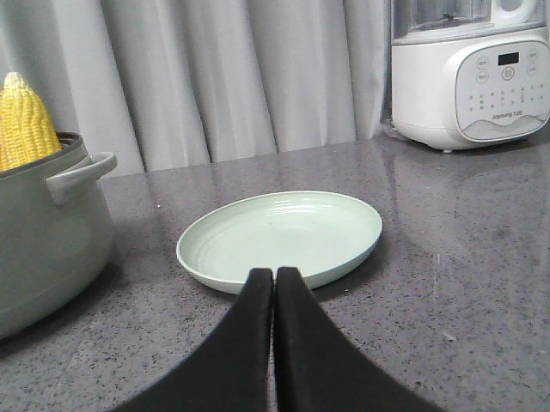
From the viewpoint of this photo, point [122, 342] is 0.331 meters away.
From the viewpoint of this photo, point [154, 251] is 0.477 meters away.
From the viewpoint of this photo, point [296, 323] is 0.086 meters away.
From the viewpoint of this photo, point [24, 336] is 0.354 meters away.
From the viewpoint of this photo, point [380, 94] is 0.792 meters away.
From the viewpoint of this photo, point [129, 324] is 0.351 meters away.
